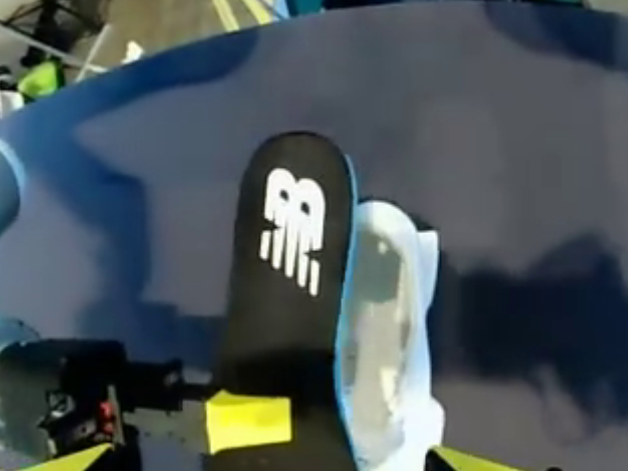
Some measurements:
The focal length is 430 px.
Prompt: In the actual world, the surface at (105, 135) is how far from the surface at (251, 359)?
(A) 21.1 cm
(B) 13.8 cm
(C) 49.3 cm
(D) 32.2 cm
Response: (C)

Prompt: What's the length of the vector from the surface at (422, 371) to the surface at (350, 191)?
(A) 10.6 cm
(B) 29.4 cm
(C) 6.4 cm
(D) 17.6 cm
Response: (D)

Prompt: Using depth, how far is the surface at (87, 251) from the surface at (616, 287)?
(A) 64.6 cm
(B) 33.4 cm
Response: (A)

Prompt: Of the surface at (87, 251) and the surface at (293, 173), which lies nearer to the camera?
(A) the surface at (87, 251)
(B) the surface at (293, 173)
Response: (B)

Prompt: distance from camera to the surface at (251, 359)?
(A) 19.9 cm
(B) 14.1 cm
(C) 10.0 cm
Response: (A)

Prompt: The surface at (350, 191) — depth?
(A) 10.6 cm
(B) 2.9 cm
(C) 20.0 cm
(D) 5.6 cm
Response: (C)

